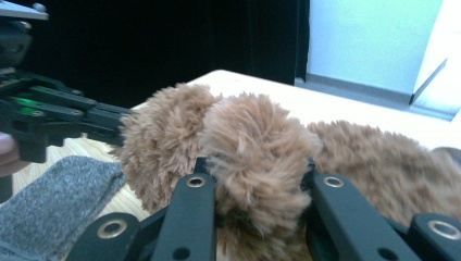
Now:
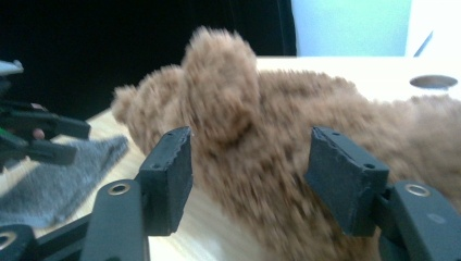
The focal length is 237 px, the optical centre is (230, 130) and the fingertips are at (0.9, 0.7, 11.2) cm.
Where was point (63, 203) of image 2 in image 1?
[57, 240]
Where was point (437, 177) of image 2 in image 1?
out of view
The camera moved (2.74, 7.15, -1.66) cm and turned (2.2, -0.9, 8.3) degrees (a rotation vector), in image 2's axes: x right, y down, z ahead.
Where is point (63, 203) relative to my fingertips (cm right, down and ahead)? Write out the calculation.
Match in image 1: (57, 240)
Lens distortion: small
Corrected for the turn = (57, 240) rotated by (-2.2, 0.9, -8.3) degrees = (78, 274)
Shift in y = 274 - 203 = 71 px
Pixels from centre = 274 - 130 = 144 px
Depth = (focal length * move down - pixels from centre * move ahead) / shift = (237 * 7.15 - 144 * (-1.66)) / 71 = (1694.55 - (-239.04)) / 71 = 1933.59 / 71 = 27.2 cm
Right of the camera ~ -19.3 cm
Down from the camera ~ 8.5 cm
From the fingertips = (right, down, depth) - fingertips = (-19.3, 8.5, 27.2) - (0.9, 0.7, 11.2) = (-20.2, 7.8, 16.0) cm
Would the fingertips close on that exact spot? no
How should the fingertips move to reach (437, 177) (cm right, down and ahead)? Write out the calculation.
Match in image 1: out of view, so can't triangulate
Estimated depth ~ 9.7 cm
Right of the camera = (x - centre x) * depth / focal length = (437 - 230) * 9.7 / 237 = 8.5 cm
Down from the camera = (y - centre y) * depth / focal length = (177 - 130) * 9.7 / 237 = 1.9 cm
From the fingertips = (right, down, depth) - fingertips = (8.5, 1.9, 9.7) - (0.9, 0.7, 11.2) = (7.6, 1.2, -1.5) cm
Would the fingertips close on that exact spot? no
